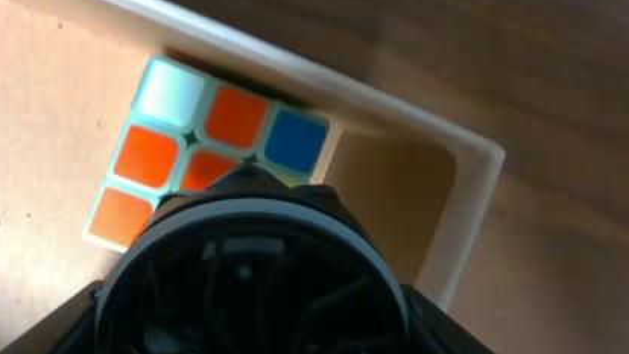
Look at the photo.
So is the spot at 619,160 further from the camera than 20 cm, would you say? yes
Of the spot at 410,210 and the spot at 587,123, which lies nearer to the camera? the spot at 410,210
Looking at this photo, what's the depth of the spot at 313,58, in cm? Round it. 20 cm
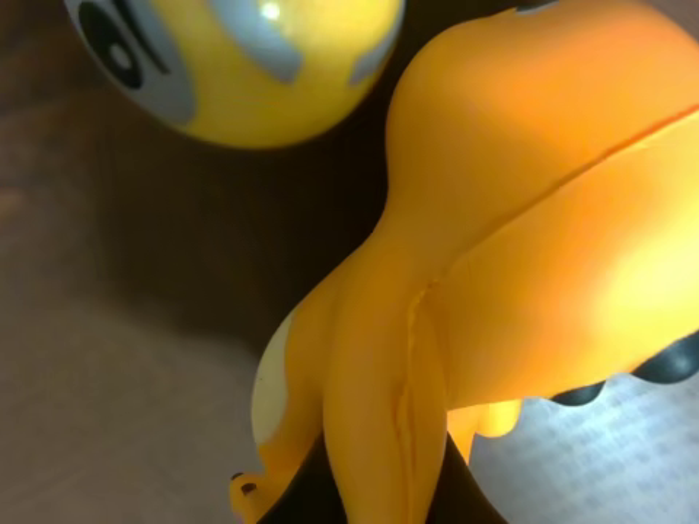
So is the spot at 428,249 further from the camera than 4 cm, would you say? yes
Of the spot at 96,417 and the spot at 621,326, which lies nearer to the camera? the spot at 621,326
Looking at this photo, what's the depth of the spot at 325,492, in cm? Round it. 6 cm
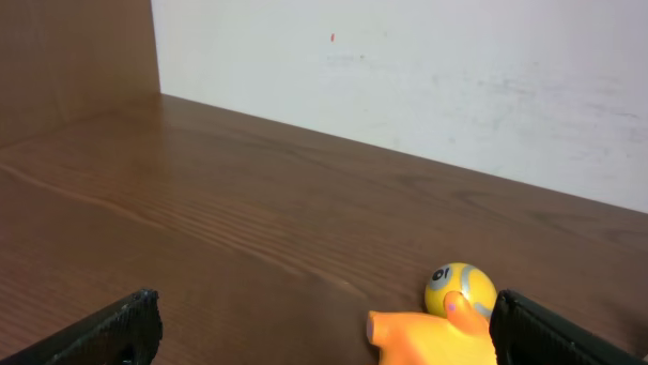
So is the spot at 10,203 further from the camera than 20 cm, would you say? yes
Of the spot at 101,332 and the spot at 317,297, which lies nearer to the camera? the spot at 101,332
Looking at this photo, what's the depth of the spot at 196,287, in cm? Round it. 31 cm
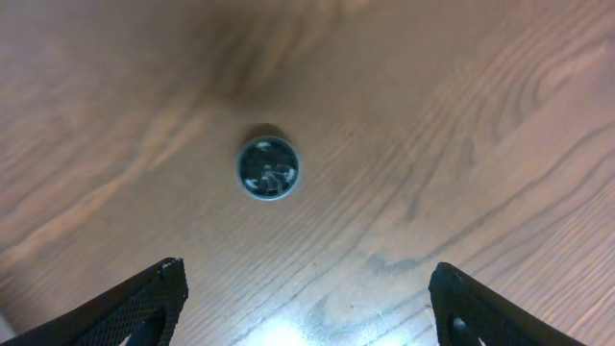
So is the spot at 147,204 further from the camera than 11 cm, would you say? yes
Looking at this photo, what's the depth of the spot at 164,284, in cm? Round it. 8 cm
